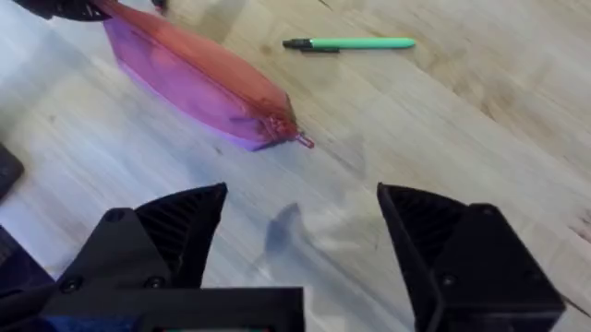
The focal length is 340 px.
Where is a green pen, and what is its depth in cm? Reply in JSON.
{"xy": [305, 44], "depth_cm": 38.2}
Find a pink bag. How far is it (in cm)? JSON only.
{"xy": [214, 87], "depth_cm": 31.0}
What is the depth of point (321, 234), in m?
0.366
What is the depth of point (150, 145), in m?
0.399
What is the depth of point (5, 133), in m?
0.423
